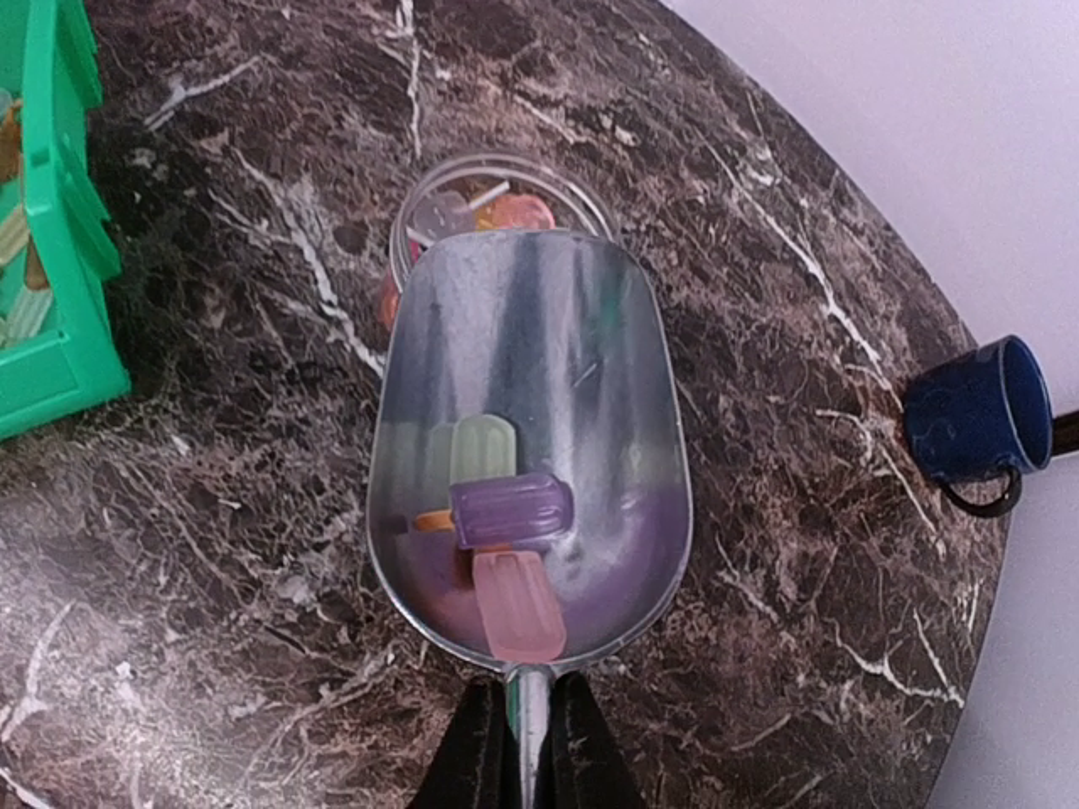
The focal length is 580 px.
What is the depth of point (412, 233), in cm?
19.0
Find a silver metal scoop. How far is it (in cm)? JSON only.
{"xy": [533, 329], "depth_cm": 11.9}
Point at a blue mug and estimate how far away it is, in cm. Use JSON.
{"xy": [975, 412], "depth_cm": 27.8}
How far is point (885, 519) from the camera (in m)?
0.31
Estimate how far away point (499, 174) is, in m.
0.21
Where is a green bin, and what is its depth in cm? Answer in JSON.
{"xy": [64, 369], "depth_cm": 13.6}
